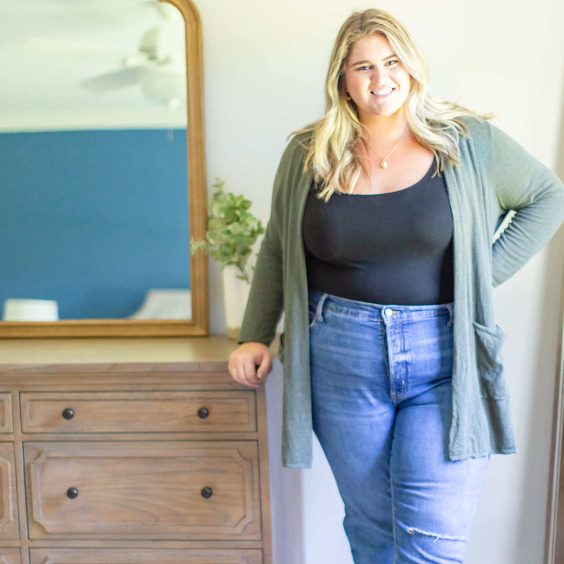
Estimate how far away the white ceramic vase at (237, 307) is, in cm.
227.5
